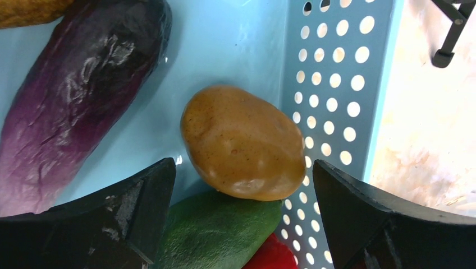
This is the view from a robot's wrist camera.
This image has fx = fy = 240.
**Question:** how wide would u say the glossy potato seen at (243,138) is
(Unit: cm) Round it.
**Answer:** 8

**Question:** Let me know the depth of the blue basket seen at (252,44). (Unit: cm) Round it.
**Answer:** 17

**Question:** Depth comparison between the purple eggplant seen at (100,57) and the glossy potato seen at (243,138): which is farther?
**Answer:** glossy potato

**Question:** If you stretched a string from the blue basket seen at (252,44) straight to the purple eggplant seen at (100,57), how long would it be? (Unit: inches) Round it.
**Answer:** 4

